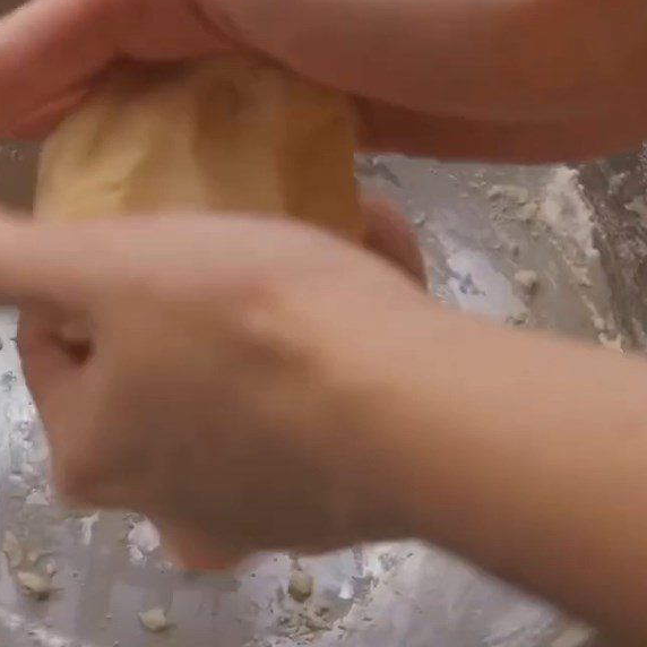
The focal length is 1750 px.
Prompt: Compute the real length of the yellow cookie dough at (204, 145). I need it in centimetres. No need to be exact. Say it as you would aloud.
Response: Seven centimetres.

